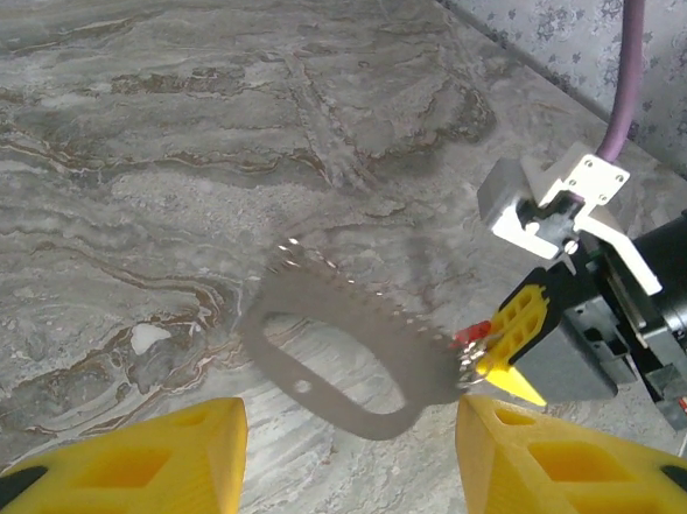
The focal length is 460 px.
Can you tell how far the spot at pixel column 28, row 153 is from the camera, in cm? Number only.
32.3
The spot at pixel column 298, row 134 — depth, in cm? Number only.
40.8
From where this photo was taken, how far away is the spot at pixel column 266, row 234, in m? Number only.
0.337
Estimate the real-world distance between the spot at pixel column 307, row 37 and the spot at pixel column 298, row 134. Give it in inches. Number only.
6.5
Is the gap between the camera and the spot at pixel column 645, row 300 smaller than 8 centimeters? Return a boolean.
false
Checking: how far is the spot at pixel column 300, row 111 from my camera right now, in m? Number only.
0.428
